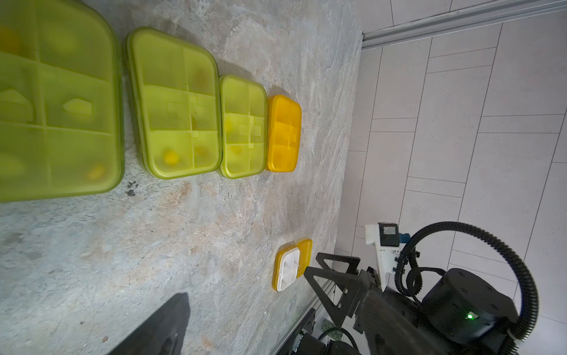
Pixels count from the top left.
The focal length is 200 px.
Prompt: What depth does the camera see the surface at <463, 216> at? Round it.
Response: 51 centimeters

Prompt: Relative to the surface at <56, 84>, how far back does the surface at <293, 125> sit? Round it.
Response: 18 centimeters

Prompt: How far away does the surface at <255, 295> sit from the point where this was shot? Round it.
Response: 31 centimeters

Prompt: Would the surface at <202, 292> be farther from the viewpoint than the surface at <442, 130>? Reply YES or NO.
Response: NO

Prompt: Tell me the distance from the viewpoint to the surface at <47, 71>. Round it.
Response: 9 centimeters

